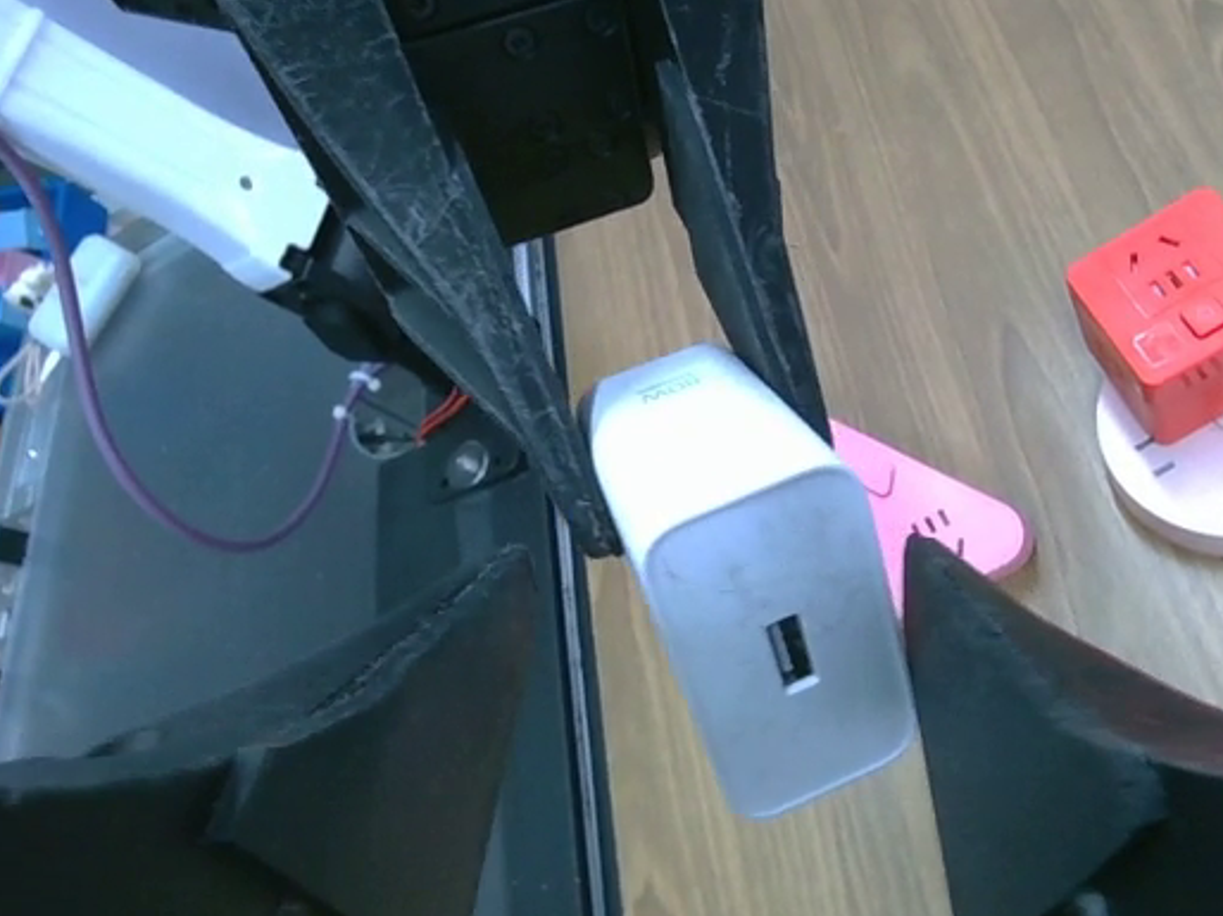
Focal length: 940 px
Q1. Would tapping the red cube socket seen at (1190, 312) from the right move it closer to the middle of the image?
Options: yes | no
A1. yes

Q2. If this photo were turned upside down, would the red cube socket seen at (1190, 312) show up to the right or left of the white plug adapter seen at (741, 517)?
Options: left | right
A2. left

